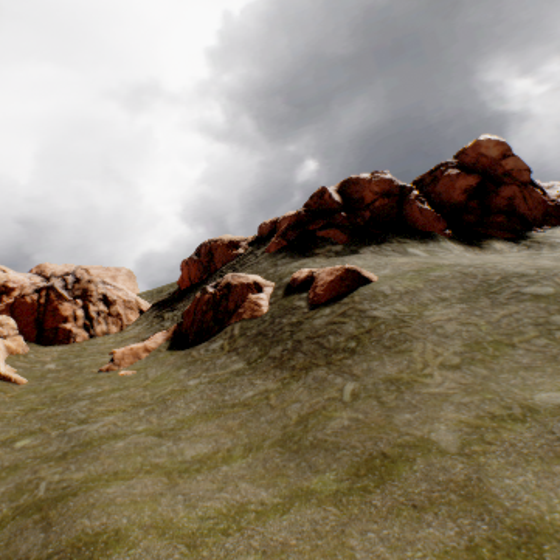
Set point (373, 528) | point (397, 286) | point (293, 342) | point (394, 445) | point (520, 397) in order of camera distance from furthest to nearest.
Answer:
point (397, 286) > point (293, 342) > point (520, 397) > point (394, 445) > point (373, 528)

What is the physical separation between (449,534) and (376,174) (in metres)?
26.7

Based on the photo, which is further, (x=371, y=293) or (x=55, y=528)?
(x=371, y=293)

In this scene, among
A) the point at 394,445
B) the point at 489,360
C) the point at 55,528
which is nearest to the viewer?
the point at 55,528

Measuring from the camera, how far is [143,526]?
407 inches

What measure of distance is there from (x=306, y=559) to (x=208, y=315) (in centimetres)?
1854

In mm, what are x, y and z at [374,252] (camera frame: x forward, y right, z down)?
(29026, 5185, -1697)

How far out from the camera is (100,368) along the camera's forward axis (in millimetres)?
25650

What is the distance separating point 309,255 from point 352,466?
19668mm

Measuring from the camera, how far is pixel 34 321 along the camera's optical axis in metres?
35.3

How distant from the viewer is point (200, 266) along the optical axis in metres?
40.7

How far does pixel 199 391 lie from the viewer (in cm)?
1907

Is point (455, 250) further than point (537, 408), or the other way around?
point (455, 250)

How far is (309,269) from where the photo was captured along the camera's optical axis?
26491mm

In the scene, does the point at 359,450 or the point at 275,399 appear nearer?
the point at 359,450

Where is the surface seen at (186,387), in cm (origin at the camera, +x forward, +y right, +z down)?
(1996, -380, 419)

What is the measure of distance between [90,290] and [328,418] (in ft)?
93.7

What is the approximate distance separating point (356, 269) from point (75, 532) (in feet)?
51.8

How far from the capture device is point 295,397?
53.6ft

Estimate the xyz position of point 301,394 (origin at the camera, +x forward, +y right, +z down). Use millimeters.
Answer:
(16405, 573, 3566)

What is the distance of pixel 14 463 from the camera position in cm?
1525

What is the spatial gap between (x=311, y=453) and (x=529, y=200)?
102 ft

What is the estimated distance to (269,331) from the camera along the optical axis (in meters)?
22.6
